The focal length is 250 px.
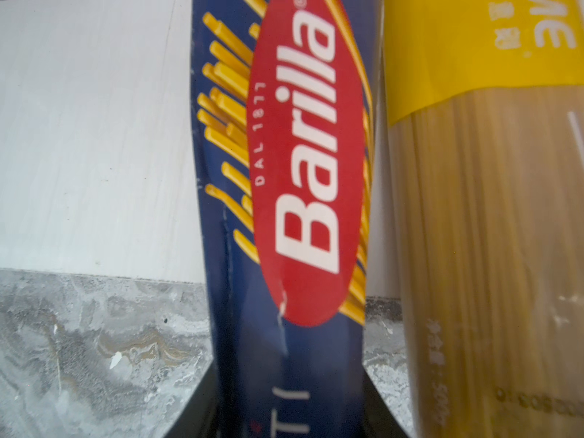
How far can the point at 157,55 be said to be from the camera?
158 millimetres

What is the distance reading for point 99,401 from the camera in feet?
0.59

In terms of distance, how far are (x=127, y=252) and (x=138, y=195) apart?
0.03 metres

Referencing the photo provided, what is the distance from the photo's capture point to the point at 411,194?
4.45 inches

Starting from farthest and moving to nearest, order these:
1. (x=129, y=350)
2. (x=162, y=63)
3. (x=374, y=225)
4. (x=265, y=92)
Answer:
(x=129, y=350), (x=162, y=63), (x=374, y=225), (x=265, y=92)

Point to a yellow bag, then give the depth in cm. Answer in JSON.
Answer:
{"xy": [496, 227], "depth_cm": 9.2}

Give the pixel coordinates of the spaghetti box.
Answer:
(288, 171)

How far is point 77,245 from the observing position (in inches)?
5.39

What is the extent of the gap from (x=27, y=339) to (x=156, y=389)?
0.408 feet

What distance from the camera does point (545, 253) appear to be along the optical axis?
8.6cm

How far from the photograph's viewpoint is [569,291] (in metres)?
0.08

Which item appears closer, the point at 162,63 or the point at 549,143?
the point at 549,143

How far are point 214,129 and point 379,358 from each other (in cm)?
17.6

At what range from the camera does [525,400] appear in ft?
0.26

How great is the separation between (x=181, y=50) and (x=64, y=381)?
252 mm

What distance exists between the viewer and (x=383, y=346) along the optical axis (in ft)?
0.57

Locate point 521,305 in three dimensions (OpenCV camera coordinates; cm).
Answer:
(7.5, 2.6, 8.5)

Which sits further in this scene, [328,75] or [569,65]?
[569,65]

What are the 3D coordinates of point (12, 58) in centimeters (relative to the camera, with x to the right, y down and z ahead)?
(-21.1, -11.4, 17.0)
